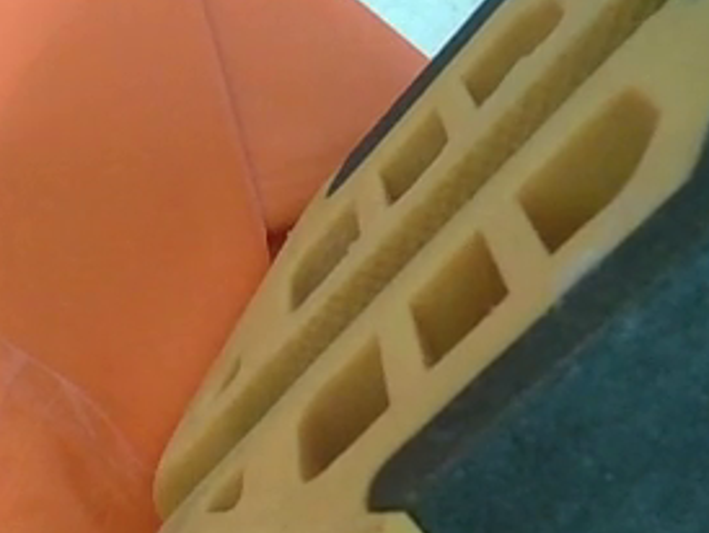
Q1. What's the distance to the surface at (348, 1) from the camera position?
Options: 3.2in | 7.6in | 2.1in | 4.9in
A1. 4.9in

Q2. Is the surface at (50, 381) less than 1.6in out from the lens?
Options: No | Yes
A2. No

Q3. need distance the surface at (555, 239) to the surface at (348, 521)
I need it in inches.
A3. 0.9in

Q4. What's the range from the camera to the surface at (555, 239)?
Options: 5.8in | 1.3in | 12.2in | 2.8in
A4. 2.8in

Q5. Does the camera see the surface at (348, 521) at a greater distance than the surface at (60, 94)?
Options: No | Yes
A5. No

Q6. Compute the depth of the surface at (68, 521) in camera coordinates.
Options: 3.4in | 5.1in | 11.4in | 7.6in
A6. 3.4in

